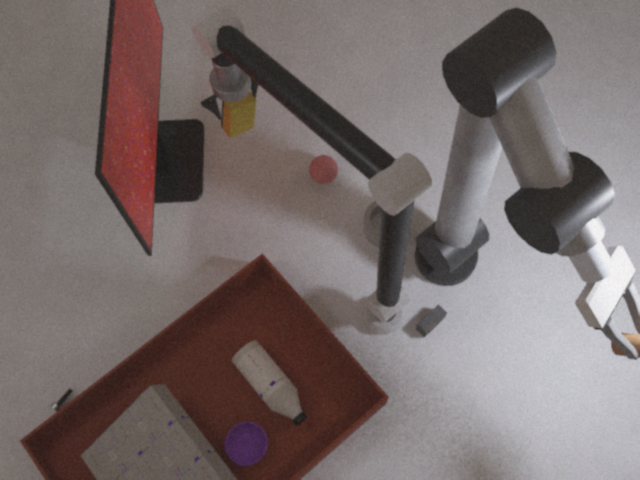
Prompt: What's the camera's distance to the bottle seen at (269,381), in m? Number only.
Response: 1.44

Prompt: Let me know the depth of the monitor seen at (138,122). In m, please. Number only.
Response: 1.43

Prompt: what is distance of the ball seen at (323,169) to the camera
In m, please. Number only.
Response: 1.63

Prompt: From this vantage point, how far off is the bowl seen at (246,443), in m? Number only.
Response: 1.45

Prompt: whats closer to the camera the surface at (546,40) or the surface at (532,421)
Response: surface at (546,40)

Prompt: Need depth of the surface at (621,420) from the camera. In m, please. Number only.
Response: 1.46

